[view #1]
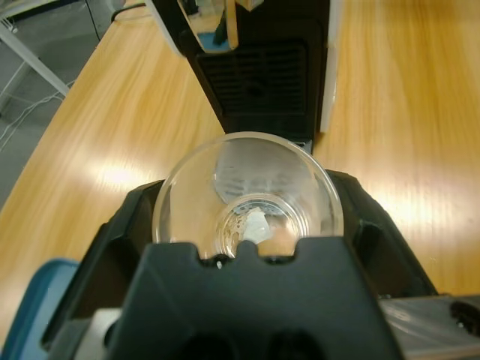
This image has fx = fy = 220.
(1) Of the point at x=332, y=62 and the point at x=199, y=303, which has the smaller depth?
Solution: the point at x=199, y=303
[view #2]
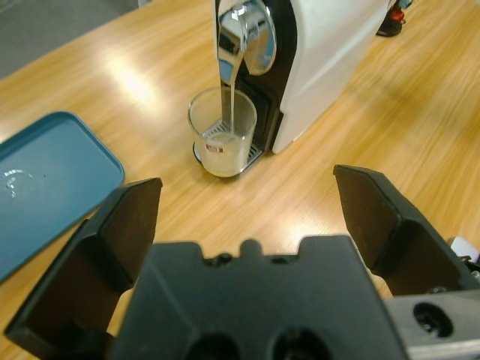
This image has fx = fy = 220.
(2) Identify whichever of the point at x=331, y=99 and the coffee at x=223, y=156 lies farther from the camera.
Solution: the point at x=331, y=99
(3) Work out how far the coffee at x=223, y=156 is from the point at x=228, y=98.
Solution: 6.8 centimetres
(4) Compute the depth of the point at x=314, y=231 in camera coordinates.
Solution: 30.9 centimetres
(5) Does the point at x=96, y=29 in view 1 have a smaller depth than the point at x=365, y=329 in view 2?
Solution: no
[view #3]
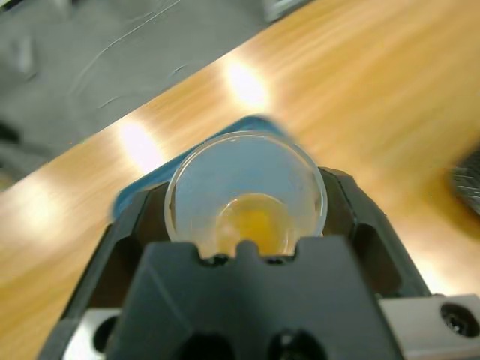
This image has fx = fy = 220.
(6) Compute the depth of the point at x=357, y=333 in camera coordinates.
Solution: 3.9 centimetres
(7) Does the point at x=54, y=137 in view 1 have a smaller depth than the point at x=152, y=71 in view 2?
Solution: yes
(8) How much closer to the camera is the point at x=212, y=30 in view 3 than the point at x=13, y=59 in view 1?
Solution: 50.8 centimetres
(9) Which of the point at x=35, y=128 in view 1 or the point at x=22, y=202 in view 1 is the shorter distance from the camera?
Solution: the point at x=22, y=202 in view 1
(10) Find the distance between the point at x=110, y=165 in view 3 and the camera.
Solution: 31.4 centimetres
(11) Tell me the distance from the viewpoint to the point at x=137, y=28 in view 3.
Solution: 184.1 centimetres
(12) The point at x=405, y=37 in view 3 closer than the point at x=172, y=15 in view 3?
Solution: yes
